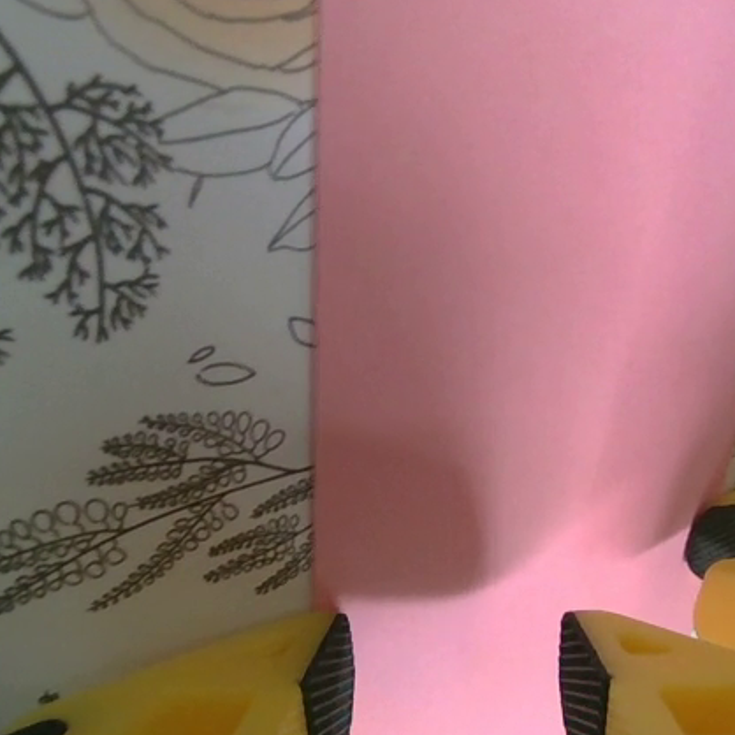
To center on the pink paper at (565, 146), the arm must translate right.
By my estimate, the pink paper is 3.6 inches from the camera.
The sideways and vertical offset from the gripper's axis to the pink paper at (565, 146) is 0.6 inches to the right and 2.4 inches up.
